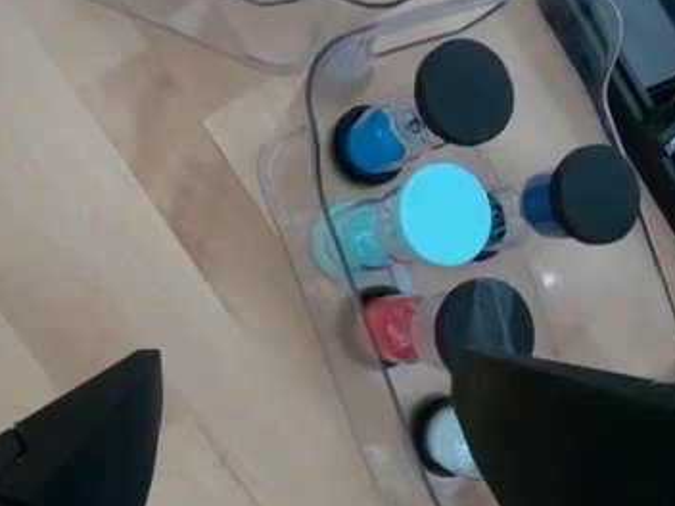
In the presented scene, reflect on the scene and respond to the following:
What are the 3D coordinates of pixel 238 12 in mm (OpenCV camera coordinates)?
(-56, -135, 350)

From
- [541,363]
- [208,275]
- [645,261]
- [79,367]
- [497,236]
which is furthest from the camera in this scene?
[645,261]

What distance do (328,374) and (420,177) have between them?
0.135m

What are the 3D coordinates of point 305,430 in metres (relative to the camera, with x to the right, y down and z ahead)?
(-0.018, 0.097, 0.341)

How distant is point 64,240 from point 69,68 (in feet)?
0.294

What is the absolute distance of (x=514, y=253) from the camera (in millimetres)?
408

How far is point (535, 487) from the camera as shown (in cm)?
8.8

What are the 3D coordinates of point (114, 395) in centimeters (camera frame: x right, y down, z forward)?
(-3.0, 1.9, 8.1)

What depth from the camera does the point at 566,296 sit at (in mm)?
421

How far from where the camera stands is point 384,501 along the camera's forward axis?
13.97 inches

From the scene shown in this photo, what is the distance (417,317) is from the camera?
0.289 meters

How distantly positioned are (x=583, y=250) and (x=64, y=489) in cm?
41.5

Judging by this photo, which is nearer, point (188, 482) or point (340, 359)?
point (188, 482)

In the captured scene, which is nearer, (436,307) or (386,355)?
(436,307)

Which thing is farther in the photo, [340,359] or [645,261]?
[645,261]

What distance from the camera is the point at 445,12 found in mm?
280

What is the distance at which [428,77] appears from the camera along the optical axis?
0.897 feet

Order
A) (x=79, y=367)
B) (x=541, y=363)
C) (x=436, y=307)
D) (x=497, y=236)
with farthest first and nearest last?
(x=497, y=236) → (x=79, y=367) → (x=436, y=307) → (x=541, y=363)

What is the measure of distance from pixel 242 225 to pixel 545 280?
201 millimetres

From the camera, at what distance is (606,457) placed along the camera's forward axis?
7.4cm

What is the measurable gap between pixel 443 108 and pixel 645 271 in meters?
0.249

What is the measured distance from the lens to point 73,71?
0.310m

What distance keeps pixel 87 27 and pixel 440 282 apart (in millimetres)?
243
